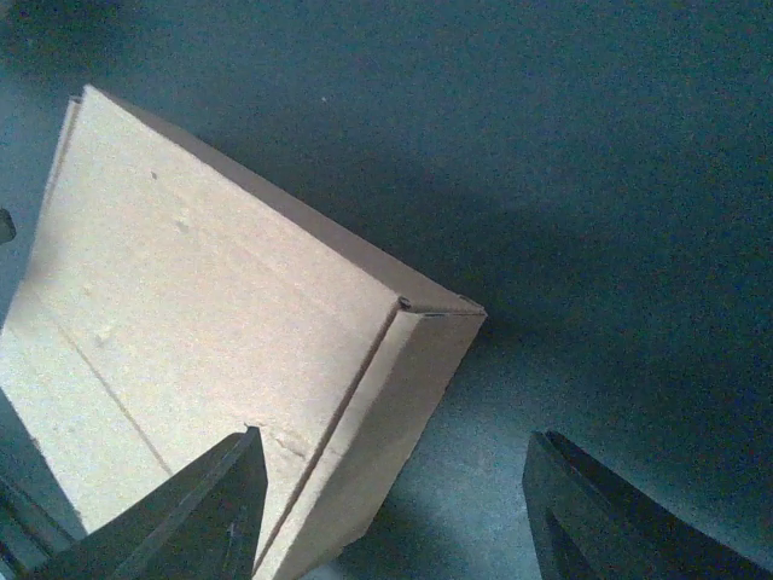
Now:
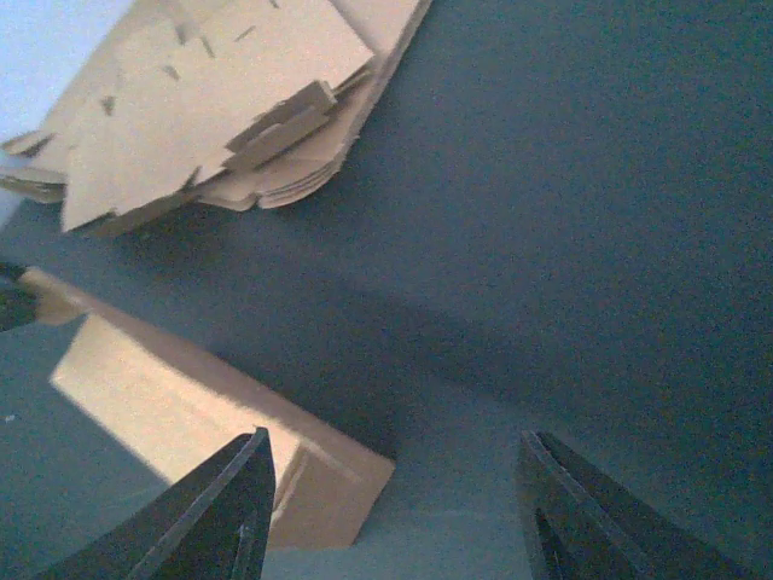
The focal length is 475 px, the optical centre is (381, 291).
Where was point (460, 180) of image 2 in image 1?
out of view
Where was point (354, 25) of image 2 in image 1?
out of view
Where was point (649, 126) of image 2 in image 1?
out of view
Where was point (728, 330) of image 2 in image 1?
out of view
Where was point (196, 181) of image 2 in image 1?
out of view
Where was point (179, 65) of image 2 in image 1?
out of view
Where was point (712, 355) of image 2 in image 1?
out of view
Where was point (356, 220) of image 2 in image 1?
out of view
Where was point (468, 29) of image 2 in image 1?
out of view
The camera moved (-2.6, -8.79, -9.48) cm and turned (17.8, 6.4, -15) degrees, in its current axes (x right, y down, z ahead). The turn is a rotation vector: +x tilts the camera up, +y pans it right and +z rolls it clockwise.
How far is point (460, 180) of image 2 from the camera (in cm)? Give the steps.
Match in image 1: out of view, so can't triangulate
Depth ≈ 34.6 cm
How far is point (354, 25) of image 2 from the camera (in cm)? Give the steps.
Match in image 1: out of view, so can't triangulate
Depth ≈ 46.0 cm
